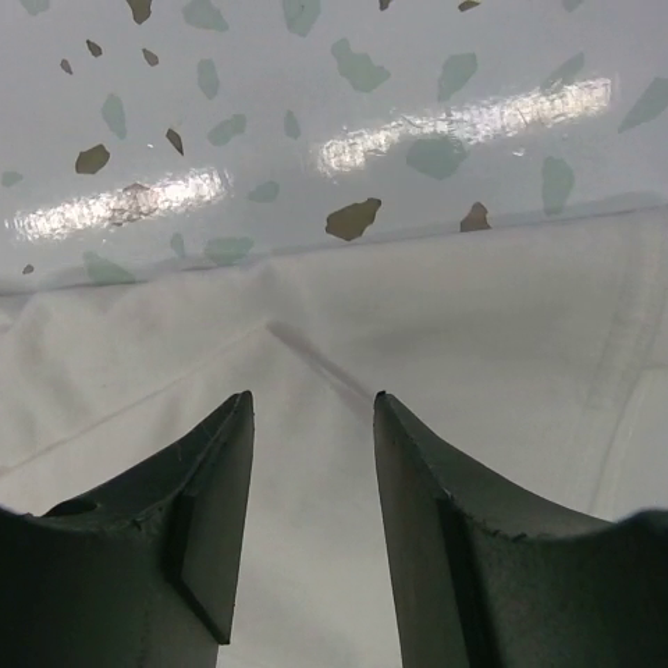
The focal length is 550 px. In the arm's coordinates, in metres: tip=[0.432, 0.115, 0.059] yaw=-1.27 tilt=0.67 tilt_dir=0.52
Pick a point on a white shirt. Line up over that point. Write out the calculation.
White shirt: pixel (487, 348)
Going straight down, the gripper lands at: (335, 364)
Error right in the image ≈ 0.051 m
Error up in the image ≈ 0.007 m
Image right, in the arm's axes = (cos(yaw), sin(yaw)) = (cos(-1.27), sin(-1.27)) = (0.296, -0.955)
Image up, in the arm's axes = (-sin(yaw), cos(yaw)) = (0.955, 0.296)
Move = error right × image right + error up × image up = 0.051 × (0.296, -0.955) + 0.007 × (0.955, 0.296) = (0.022, -0.047) m
Target = tip + move = (0.432, 0.115) + (0.022, -0.047) = (0.454, 0.068) m
Length of the move = √(0.022² + (-0.047)²) = 0.052 m
Lined up before the move (within 0.02 m)? 0.052 ≥ 0.02, so no
